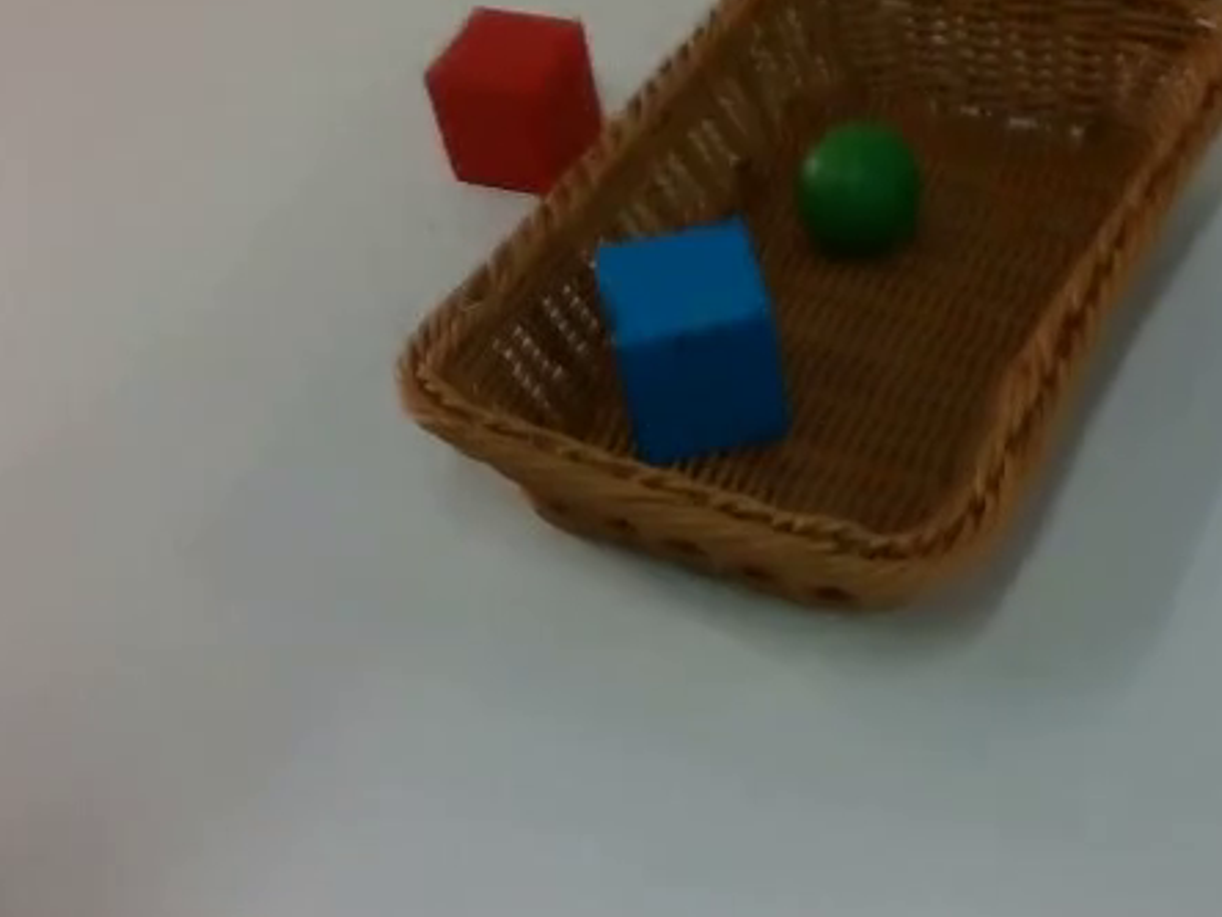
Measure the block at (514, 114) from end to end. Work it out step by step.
Actual size ≈ 6.7 cm
Endpoints: (514, 12), (514, 188)
Apparent size = 188 - 12 = 176 px
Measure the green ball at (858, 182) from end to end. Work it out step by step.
Actual size ≈ 4.5 cm
Endpoints: (858, 122), (858, 254)
Apparent size = 254 - 122 = 132 px
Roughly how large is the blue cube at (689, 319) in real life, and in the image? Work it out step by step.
Actual size ≈ 6.8 cm
Endpoints: (671, 236), (719, 451)
Apparent size = √((719 - 671)² + (451 - 236)²) = 220 px
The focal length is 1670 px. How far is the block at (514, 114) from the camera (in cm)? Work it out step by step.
Depth = focal length × actual size / apparent size = 1670 × 6.7 / 176 = 63.6 cm
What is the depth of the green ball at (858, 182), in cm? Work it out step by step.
Depth = focal length × actual size / apparent size = 1670 × 4.5 / 132 = 56.9 cm
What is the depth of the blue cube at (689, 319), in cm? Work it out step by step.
Depth = focal length × actual size / apparent size = 1670 × 6.8 / 220 = 51.6 cm
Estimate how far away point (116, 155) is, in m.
0.713
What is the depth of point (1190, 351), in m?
0.570
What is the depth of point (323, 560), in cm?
54.7
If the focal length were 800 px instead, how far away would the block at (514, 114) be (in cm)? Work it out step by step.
Depth = focal length × actual size / apparent size = 800 × 6.7 / 176 = 30.5 cm
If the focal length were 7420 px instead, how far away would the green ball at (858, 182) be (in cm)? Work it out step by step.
Depth = focal length × actual size / apparent size = 7420 × 4.5 / 132 = 253.0 cm
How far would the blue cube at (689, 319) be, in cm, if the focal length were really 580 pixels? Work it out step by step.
Depth = focal length × actual size / apparent size = 580 × 6.8 / 220 = 17.9 cm
